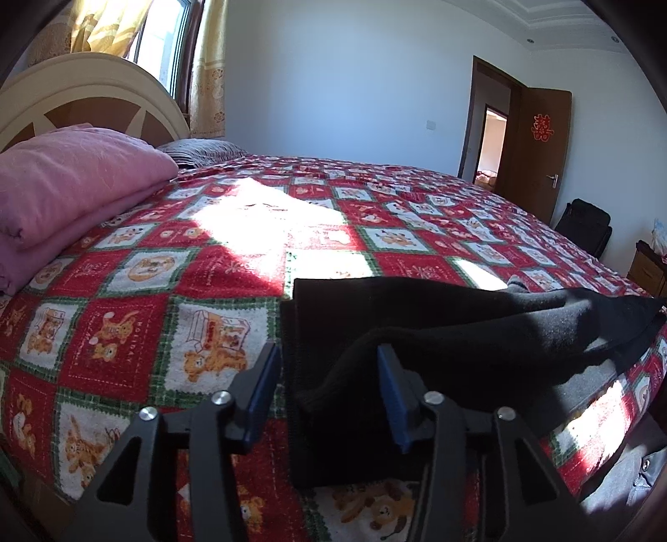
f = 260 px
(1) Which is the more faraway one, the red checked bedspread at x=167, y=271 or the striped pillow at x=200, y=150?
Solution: The striped pillow is more distant.
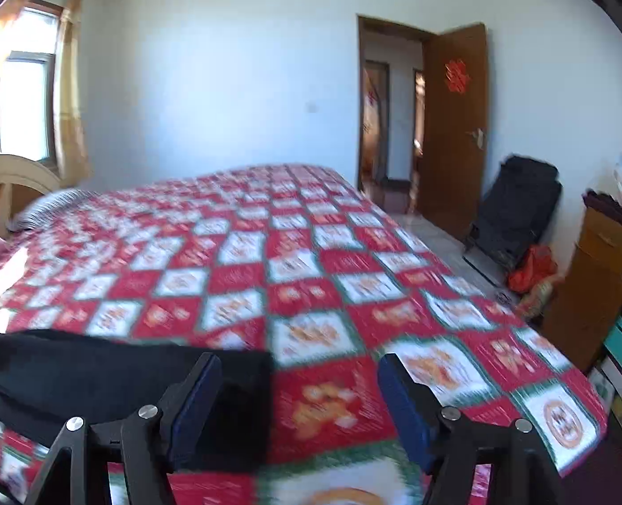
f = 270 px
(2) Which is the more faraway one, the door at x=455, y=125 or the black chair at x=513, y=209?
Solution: The door is more distant.
